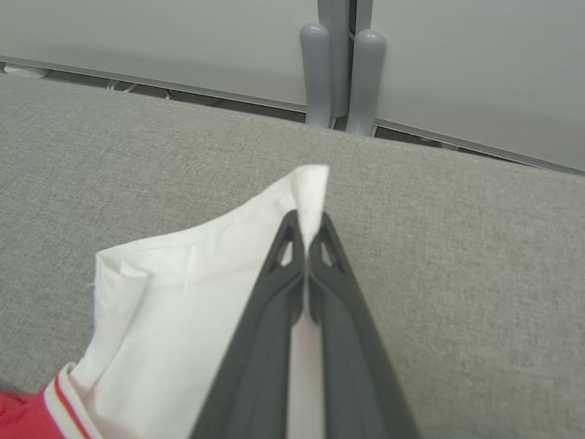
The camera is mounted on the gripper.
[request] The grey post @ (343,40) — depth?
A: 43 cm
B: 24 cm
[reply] A: 43 cm
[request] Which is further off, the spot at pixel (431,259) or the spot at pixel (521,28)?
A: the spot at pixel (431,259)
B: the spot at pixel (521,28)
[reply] B: the spot at pixel (521,28)
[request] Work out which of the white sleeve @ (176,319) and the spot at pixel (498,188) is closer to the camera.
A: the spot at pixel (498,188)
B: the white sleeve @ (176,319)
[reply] B: the white sleeve @ (176,319)
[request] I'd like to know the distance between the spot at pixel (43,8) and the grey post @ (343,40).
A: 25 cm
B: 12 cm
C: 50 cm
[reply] C: 50 cm
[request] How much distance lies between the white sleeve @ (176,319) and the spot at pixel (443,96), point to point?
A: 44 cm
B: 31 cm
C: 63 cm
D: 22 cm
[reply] A: 44 cm
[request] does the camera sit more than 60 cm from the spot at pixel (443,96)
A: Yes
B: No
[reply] B: No
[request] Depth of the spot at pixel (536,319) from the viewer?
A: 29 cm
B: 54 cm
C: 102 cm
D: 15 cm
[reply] D: 15 cm
